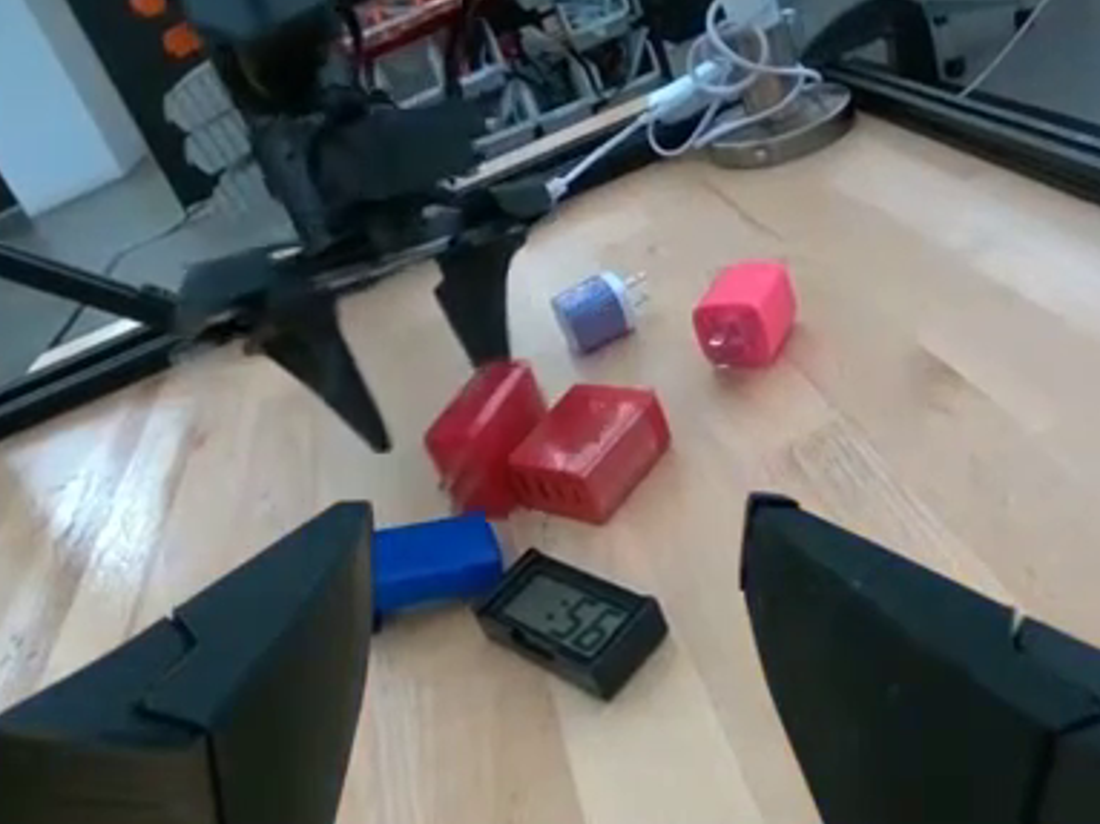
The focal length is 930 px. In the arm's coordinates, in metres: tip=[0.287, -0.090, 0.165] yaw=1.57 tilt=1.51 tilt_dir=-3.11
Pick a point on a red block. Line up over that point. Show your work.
Red block: pixel (593, 446)
Spot straight below the gripper: below the image
Gap right in the image ~ -0.004 m
Gap up in the image ~ 0.235 m
Image right, in the arm's axes = (cos(yaw), sin(yaw)) = (cos(1.57), sin(1.57)) = (0.001, 1.000)
Image up, in the arm's axes = (-sin(yaw), cos(yaw)) = (-1.000, 0.001)
Move = gap right * image right + gap up * image up = -0.004 * (0.001, 1.000) + 0.235 * (-1.000, 0.001) = (-0.235, -0.004) m
Goal = tip + move = (0.287, -0.090) + (-0.235, -0.004) = (0.052, -0.094) m
Distance to move = sqrt((-0.235)**2 + (-0.004)**2) = 0.235 m
Lined up before the move (within 0.02 m)? 0.235 >= 0.02, so no
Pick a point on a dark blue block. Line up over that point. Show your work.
Dark blue block: pixel (435, 558)
Spot straight below the gripper: below the image
Gap right in the image ~ -0.073 m
Gap up in the image ~ 0.203 m
Image right, in the arm's axes = (cos(yaw), sin(yaw)) = (cos(1.57), sin(1.57)) = (0.001, 1.000)
Image up, in the arm's axes = (-sin(yaw), cos(yaw)) = (-1.000, 0.001)
Move = gap right * image right + gap up * image up = -0.073 * (0.001, 1.000) + 0.203 * (-1.000, 0.001) = (-0.203, -0.073) m
Goal = tip + move = (0.287, -0.090) + (-0.203, -0.073) = (0.084, -0.163) m
Distance to move = sqrt((-0.203)**2 + (-0.073)**2) = 0.216 m
Lined up before the move (within 0.02 m)? 0.216 >= 0.02, so no
